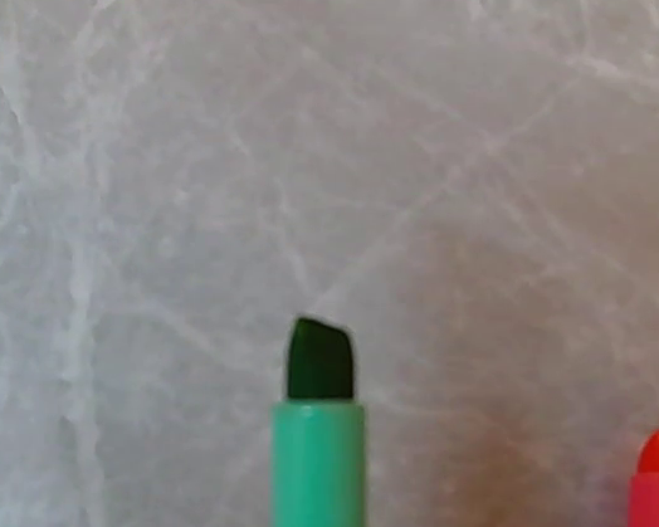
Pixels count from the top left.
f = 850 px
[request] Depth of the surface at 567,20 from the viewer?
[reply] 0.146 m
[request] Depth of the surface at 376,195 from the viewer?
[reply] 0.130 m
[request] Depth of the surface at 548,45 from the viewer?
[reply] 0.144 m
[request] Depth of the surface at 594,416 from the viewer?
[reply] 0.118 m
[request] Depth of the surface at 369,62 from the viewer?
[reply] 0.140 m
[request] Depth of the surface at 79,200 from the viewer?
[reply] 0.129 m
